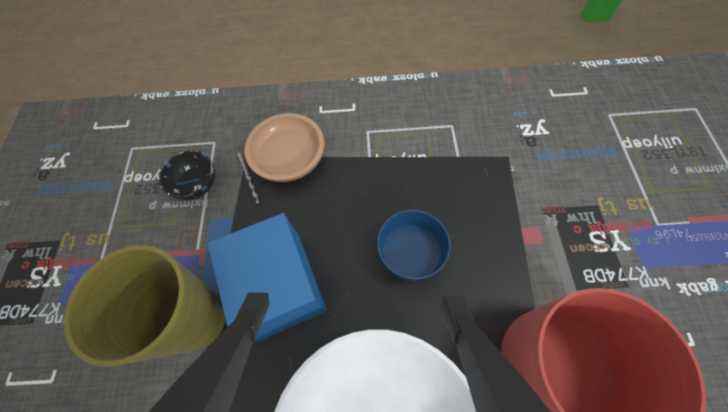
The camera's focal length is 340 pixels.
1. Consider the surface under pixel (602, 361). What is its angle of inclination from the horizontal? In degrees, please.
About 0 deg
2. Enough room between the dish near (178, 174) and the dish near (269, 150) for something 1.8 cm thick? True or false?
True
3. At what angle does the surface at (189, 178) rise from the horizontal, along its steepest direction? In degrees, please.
About 0 deg
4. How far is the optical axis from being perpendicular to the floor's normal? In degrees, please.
About 65 deg
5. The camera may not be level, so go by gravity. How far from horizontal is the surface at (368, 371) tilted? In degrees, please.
About 37 deg
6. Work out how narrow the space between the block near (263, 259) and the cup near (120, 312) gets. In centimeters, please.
About 1.2 cm
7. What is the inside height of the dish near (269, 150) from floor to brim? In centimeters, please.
About 1.3 cm
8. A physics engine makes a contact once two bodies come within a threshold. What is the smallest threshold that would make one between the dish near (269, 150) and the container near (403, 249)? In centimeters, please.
About 9.9 cm
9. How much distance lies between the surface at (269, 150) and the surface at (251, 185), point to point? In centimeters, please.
About 4.5 cm
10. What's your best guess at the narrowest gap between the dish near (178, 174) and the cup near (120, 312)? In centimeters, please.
About 8.6 cm
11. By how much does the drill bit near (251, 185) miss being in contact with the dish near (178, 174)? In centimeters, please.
About 2.6 cm
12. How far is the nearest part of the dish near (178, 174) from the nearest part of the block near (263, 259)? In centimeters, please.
About 7.9 cm
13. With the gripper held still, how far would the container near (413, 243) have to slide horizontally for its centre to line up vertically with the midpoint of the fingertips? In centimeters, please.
About 8.0 cm
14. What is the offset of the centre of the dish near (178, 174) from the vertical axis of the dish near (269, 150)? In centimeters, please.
About 10.2 cm
